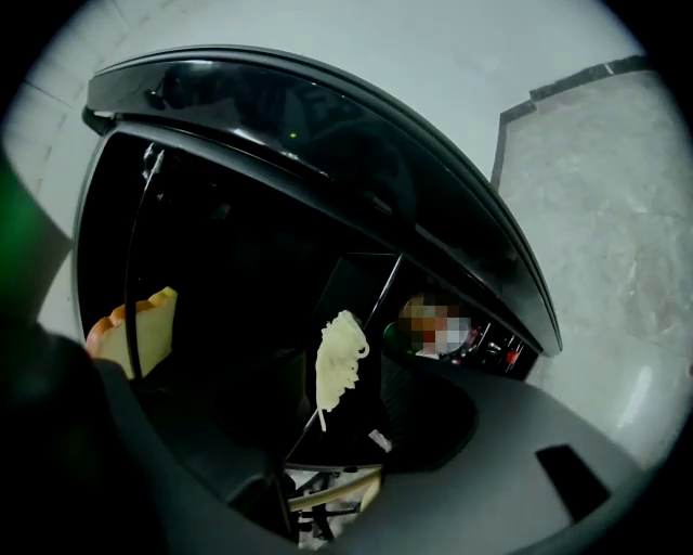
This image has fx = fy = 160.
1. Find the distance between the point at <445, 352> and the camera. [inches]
8.2 inches
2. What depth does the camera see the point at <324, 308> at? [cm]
32.1 centimetres
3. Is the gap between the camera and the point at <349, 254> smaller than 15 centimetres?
no
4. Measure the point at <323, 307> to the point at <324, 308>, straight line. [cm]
0.3 centimetres
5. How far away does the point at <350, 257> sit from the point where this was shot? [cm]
31.0 centimetres
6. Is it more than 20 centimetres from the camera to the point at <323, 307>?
yes
